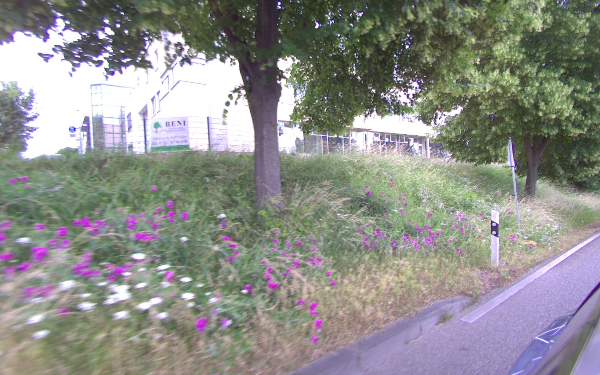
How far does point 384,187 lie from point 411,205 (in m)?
0.85

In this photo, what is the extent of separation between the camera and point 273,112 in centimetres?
531

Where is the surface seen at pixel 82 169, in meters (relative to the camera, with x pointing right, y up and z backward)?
(-3.92, 0.26, -5.70)

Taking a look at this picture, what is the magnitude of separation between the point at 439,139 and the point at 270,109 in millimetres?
11748

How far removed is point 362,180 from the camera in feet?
28.6

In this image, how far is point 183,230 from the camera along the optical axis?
467 centimetres

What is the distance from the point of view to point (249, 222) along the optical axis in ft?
17.3

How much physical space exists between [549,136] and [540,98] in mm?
4157

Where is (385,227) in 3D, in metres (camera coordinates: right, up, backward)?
(1.70, -0.80, -5.90)

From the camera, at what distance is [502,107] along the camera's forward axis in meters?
12.3

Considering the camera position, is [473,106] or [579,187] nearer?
[473,106]

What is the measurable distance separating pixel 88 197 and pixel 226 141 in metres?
3.72

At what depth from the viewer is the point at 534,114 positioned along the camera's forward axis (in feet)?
37.4

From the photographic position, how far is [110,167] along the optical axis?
5.26 m

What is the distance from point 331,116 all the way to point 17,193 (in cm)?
647

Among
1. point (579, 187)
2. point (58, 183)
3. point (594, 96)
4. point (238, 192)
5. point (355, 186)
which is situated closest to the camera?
point (58, 183)

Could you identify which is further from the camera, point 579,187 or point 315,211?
point 579,187

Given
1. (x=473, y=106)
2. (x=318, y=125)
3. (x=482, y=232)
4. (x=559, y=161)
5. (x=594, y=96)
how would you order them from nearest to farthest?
(x=482, y=232)
(x=318, y=125)
(x=594, y=96)
(x=473, y=106)
(x=559, y=161)

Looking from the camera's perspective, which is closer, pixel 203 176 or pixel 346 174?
pixel 203 176

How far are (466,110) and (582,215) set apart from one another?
6.41m

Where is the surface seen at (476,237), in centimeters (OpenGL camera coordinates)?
(398, -112, -685)

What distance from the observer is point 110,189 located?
442cm

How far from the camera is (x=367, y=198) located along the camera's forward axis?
291 inches
